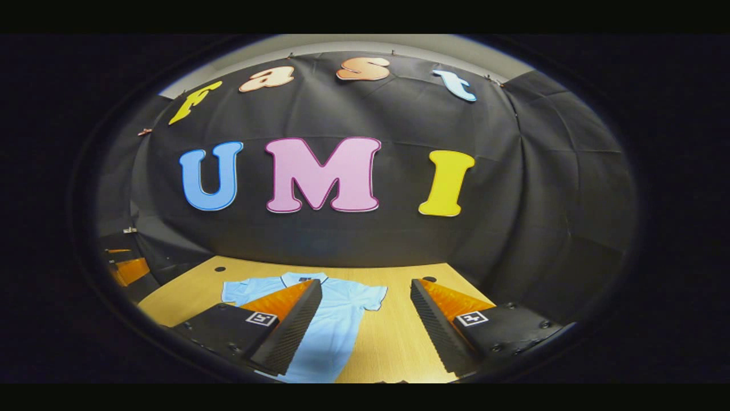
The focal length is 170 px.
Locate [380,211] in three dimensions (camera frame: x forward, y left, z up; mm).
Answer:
(595, -52, 30)

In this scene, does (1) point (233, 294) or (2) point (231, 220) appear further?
(2) point (231, 220)

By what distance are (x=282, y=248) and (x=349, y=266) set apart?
0.294m

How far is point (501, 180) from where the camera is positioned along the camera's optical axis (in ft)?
1.751

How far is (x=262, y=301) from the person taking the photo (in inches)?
3.52

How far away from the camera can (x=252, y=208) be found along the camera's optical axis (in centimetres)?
54.5

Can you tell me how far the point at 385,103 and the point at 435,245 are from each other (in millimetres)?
646

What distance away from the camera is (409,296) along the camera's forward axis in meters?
0.518

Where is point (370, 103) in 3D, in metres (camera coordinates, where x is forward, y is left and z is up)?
(0.426, -0.018, 0.420)

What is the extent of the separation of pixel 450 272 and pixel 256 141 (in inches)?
38.12

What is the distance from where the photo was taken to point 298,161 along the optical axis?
1.608 feet

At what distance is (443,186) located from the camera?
566 mm

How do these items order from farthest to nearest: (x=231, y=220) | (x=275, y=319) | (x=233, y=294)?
(x=231, y=220), (x=233, y=294), (x=275, y=319)

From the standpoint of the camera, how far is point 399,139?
48.9 centimetres

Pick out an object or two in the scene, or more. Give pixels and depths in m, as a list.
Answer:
- table (393, 342): 0.306 m
- polo shirt (336, 325): 0.376 m

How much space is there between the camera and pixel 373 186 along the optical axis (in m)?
0.554

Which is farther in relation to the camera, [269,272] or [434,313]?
[269,272]

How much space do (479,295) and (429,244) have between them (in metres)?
0.334
